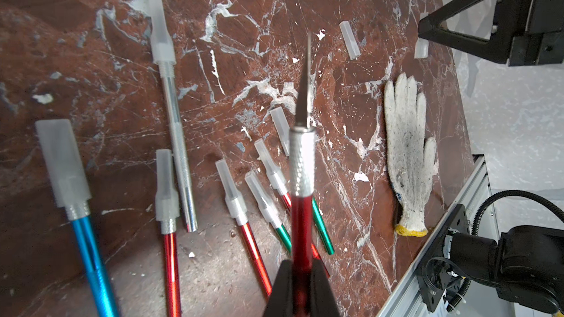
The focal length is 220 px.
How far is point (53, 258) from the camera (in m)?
0.11
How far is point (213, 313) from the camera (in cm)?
15.2
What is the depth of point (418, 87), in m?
0.37
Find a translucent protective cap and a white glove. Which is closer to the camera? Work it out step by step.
Translucent protective cap: pixel (264, 200), depth ≈ 17.1 cm
White glove: pixel (411, 154), depth ≈ 32.7 cm
Compare the depths: 17.1 < 32.7
Answer: translucent protective cap
